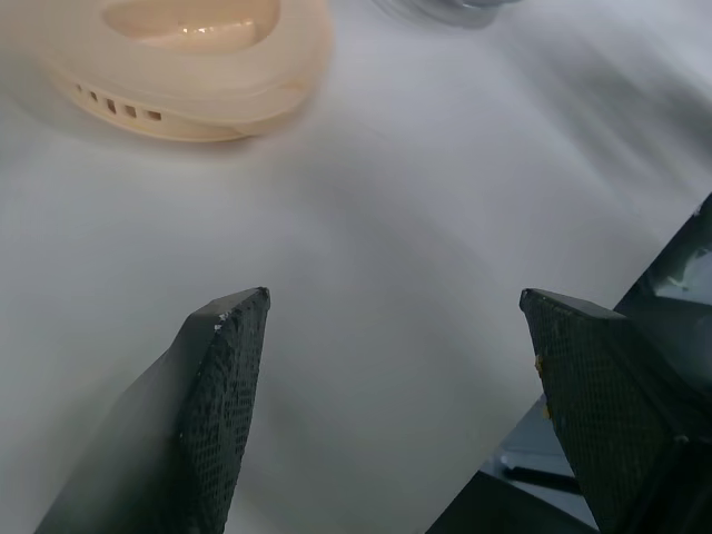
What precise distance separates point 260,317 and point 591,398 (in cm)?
7.0

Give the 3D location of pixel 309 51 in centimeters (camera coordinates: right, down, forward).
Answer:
(-2.0, -9.4, 19.0)

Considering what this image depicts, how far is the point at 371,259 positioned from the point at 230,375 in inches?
3.94

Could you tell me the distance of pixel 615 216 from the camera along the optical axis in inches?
8.97

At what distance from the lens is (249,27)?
18.3 centimetres

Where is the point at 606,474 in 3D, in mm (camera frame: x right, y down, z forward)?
(40, 33, 68)

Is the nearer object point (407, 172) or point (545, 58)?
point (407, 172)

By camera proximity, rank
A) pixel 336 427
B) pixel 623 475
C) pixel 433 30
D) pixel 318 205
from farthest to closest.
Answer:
pixel 433 30
pixel 318 205
pixel 336 427
pixel 623 475

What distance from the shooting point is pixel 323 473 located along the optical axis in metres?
0.12

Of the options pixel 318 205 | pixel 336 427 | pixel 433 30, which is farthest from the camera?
pixel 433 30

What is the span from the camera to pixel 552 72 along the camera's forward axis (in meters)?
0.27

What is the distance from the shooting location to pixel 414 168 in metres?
0.20

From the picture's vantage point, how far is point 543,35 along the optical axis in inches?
11.31

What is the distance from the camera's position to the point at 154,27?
0.17m

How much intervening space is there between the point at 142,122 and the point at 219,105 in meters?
0.03

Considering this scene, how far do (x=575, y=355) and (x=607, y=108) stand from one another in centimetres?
25.4

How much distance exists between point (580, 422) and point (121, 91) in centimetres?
16.6

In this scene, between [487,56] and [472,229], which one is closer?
[472,229]

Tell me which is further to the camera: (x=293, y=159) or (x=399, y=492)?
(x=293, y=159)

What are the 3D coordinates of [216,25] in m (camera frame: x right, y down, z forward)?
(-0.058, -0.101, 0.181)

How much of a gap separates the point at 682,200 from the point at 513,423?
0.19 meters

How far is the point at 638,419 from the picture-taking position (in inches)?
2.42

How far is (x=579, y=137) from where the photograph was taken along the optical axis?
249mm
